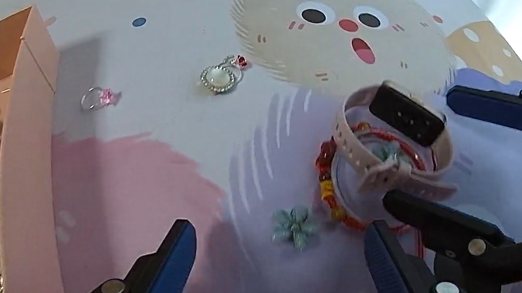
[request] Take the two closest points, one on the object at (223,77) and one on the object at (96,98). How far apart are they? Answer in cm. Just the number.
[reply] 5.1
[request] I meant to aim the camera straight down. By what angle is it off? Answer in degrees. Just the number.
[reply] 30
